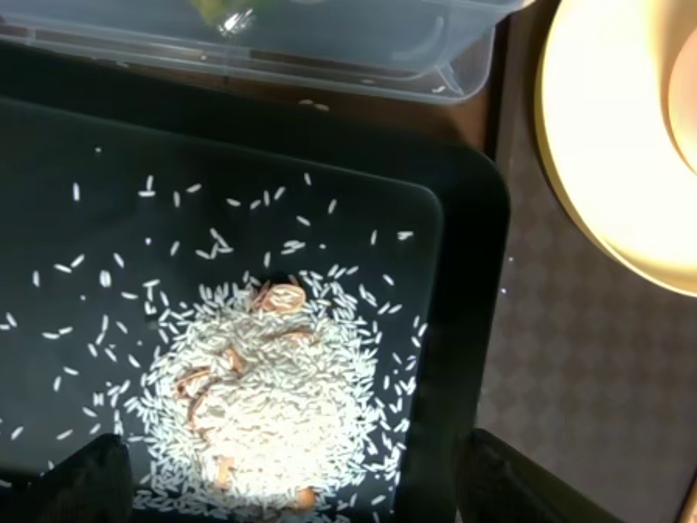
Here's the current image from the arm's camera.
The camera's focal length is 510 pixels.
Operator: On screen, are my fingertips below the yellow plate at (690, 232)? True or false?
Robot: true
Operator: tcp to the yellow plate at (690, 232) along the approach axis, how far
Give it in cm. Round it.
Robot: 17
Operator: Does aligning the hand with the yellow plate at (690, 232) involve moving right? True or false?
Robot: true
